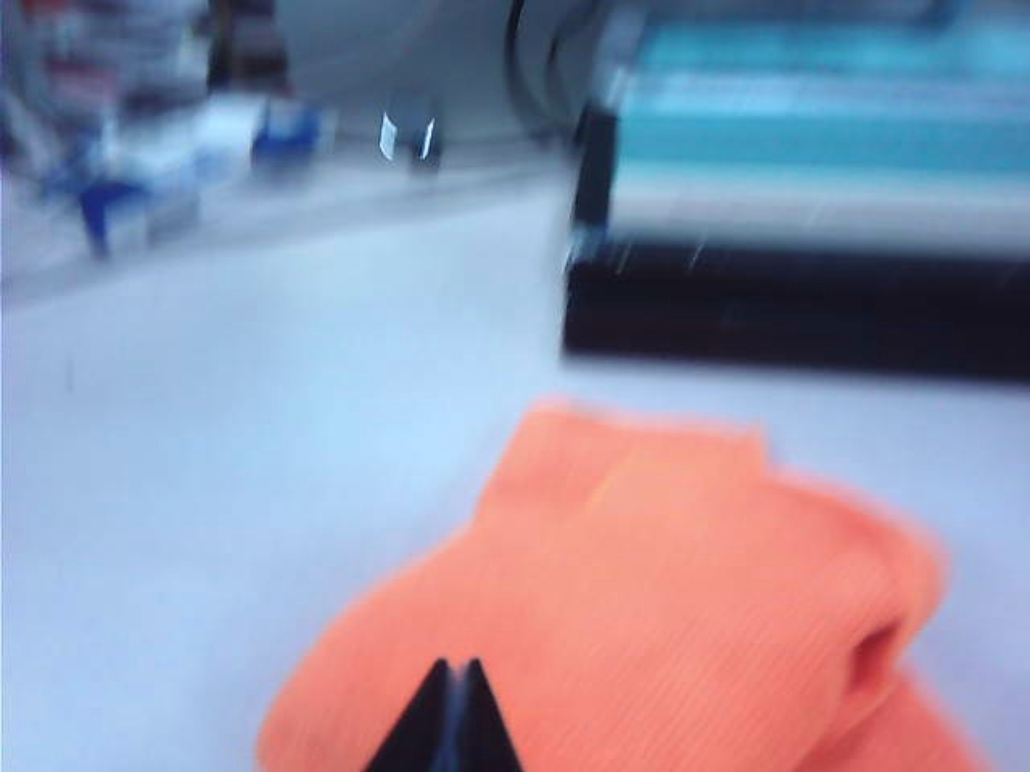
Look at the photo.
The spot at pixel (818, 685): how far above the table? 4.3 centimetres
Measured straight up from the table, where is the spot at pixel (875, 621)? 4.5 centimetres
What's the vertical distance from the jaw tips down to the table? 11.5 centimetres
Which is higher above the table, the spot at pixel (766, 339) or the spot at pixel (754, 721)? the spot at pixel (754, 721)
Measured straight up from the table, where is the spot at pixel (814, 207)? 6.6 centimetres
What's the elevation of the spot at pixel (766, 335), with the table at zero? 2.0 centimetres
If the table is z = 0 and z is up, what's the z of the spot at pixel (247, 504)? 0.0 centimetres
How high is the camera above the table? 20.2 centimetres
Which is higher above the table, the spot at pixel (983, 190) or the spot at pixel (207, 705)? the spot at pixel (983, 190)
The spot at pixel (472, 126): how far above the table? 1.9 centimetres
